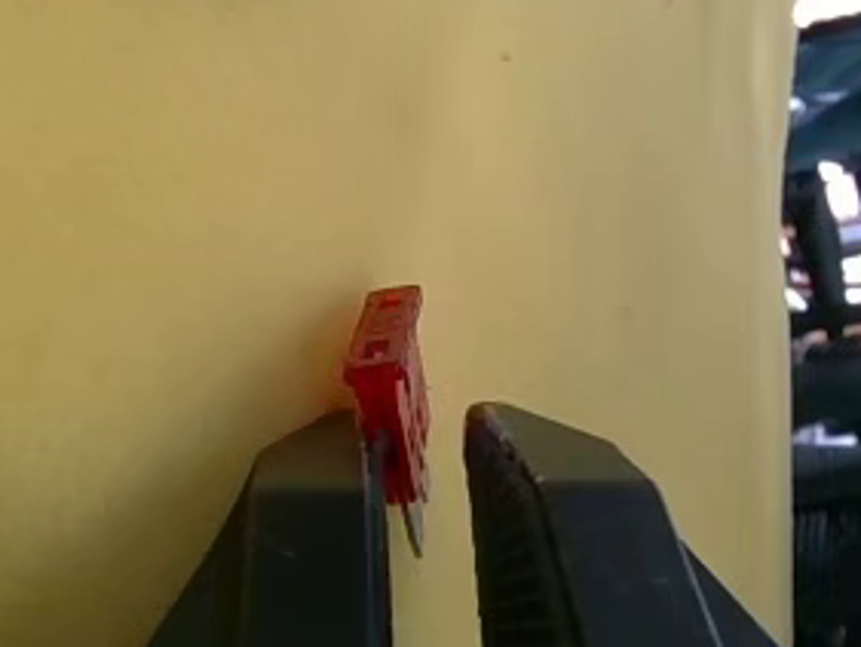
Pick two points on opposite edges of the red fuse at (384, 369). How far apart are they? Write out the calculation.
Physical span ≈ 2.1 cm
Endpoints: (379, 290), (393, 505)
Apparent span = sqrt((393 - 379)^2 + (505 - 290)^2) = 215 px
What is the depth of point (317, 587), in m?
0.073
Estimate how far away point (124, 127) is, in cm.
9.1
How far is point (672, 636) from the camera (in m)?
0.065
